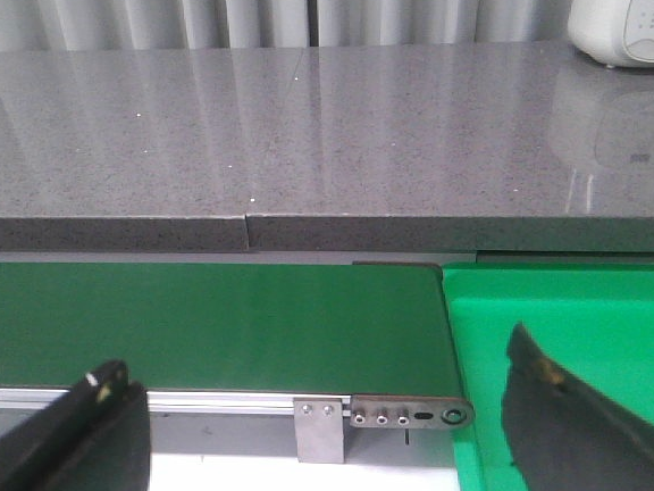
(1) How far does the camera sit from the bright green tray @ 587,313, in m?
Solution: 0.547 m or so.
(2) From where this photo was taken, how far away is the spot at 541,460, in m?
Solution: It's about 0.101 m away.
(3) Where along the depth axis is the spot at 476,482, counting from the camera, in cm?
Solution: Depth: 37.3 cm.
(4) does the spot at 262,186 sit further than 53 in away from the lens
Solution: nope
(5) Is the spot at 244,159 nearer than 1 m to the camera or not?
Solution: yep
